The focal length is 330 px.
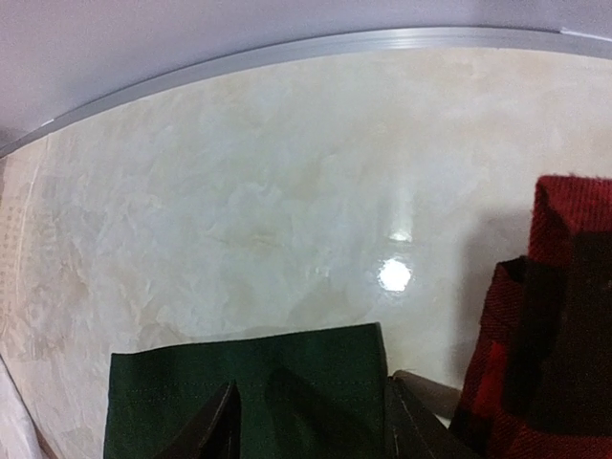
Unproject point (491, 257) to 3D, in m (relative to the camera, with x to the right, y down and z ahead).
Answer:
(0.057, 0.009, 0.090)

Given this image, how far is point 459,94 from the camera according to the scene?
0.102 metres

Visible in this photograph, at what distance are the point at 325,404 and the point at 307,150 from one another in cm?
9.3

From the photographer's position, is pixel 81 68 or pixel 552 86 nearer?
pixel 552 86

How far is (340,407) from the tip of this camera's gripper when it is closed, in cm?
1.4

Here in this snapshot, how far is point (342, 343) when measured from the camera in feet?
0.343

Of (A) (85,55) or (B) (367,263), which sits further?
(A) (85,55)

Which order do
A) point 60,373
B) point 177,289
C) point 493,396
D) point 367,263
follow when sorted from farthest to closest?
point 60,373, point 177,289, point 367,263, point 493,396

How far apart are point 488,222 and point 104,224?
20.2 centimetres

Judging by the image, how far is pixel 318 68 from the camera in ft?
0.419

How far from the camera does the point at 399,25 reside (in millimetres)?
126

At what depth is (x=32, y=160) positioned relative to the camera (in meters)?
0.276

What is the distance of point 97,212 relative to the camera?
0.602ft

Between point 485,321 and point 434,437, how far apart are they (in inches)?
1.52

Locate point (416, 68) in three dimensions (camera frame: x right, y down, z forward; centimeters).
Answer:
(4.1, -6.1, 11.0)

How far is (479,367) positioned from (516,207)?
5.0 cm

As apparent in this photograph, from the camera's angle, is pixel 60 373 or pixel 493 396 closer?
pixel 493 396

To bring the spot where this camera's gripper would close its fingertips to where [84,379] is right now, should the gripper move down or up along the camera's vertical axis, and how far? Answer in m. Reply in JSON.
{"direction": "down", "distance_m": 0.051}

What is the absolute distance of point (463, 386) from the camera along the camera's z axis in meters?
0.083

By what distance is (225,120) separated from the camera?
145 millimetres

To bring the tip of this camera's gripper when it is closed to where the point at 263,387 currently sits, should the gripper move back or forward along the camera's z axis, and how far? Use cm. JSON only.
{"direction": "forward", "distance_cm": 1.9}

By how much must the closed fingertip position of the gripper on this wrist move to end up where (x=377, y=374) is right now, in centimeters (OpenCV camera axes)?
(2.1, -0.5, 0.4)

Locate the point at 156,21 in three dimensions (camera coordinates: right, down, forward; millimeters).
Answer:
(-84, -115, 143)

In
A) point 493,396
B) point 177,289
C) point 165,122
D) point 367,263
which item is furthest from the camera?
point 165,122

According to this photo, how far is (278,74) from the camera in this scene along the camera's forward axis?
0.136 metres

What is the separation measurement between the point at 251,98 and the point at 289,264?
78 mm

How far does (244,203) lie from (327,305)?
0.054 meters
